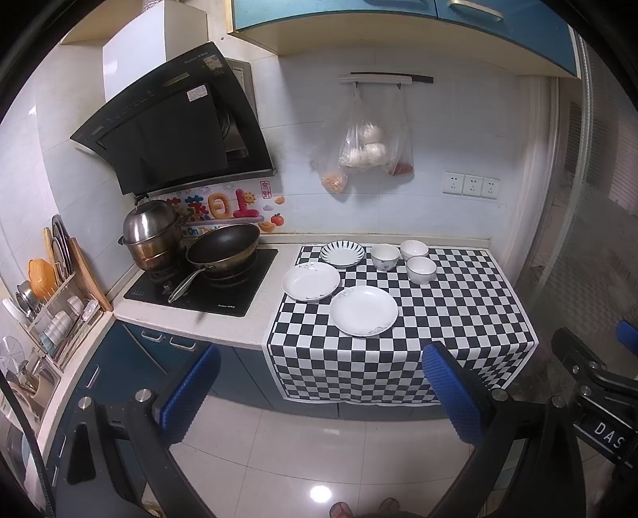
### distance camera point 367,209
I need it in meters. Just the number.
0.987

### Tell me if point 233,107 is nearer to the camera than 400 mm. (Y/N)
N.

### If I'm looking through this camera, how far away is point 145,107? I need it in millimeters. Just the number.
556

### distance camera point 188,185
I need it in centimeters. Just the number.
93.6

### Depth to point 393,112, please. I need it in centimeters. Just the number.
69.2

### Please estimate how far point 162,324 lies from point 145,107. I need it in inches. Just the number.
31.8

